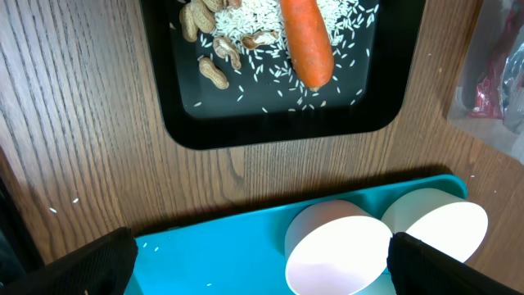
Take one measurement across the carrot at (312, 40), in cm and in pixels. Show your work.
Actual span ≈ 2.9 cm
Edges: (289, 46), (328, 37)
Apparent span = √((328 - 289)² + (46 - 37)²) = 40 px
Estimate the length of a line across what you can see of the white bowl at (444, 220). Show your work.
Actual span ≈ 10.8 cm
Edges: (396, 202), (482, 239)
Apparent span = √((482 - 396)² + (239 - 202)²) = 94 px
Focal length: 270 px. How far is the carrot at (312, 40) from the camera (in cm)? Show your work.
Distance = focal length · actual span / apparent span = 270 · 2.9 / 40 = 19.6 cm
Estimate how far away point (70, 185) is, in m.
0.23
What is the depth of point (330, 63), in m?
0.20
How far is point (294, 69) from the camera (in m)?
0.21
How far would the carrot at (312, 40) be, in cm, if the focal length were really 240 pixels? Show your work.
Distance = focal length · actual span / apparent span = 240 · 2.9 / 40 = 17.4 cm
